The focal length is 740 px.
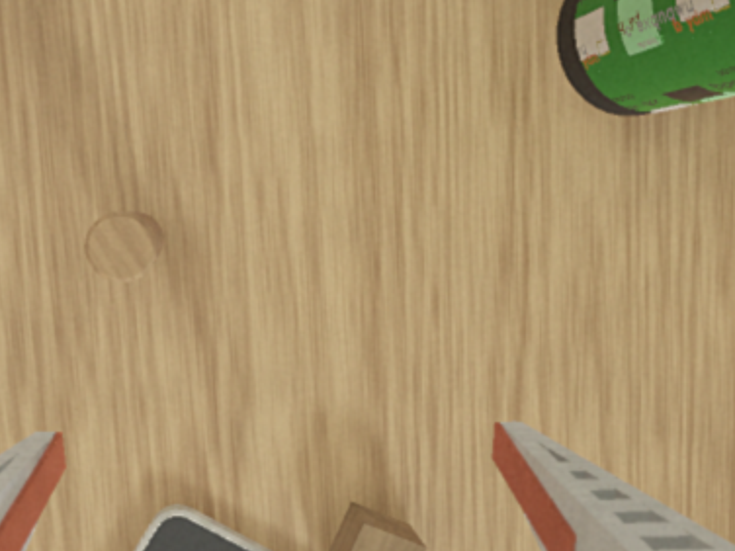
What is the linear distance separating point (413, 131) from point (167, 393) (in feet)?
0.469

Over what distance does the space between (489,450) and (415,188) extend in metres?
0.115

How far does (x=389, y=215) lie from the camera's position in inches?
11.80

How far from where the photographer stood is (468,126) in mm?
304

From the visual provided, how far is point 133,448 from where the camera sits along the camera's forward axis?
282mm

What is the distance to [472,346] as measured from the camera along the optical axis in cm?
31.3

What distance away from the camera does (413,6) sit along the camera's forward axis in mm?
295

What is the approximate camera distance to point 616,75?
28.4cm

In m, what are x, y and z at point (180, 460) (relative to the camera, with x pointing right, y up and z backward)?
(-0.075, -0.074, -0.287)

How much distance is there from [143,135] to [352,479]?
0.532 feet

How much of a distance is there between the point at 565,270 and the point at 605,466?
3.47 inches

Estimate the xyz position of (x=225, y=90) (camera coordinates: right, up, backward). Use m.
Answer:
(-0.054, 0.071, -0.280)

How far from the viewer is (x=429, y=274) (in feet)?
1.003

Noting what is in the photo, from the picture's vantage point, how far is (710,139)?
13.01 inches
